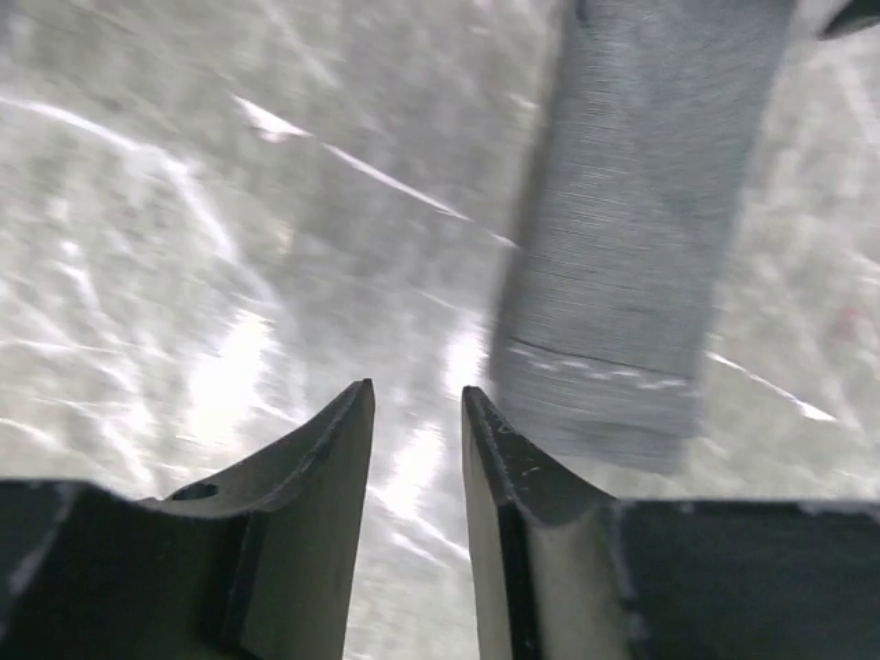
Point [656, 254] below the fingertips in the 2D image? No.
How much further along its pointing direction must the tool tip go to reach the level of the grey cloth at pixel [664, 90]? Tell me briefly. Roughly 14.7 cm.
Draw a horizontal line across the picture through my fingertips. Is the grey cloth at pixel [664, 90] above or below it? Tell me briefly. The grey cloth at pixel [664, 90] appears above the fingertips in the picture.
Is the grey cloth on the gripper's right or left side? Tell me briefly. Right, judging by the image.
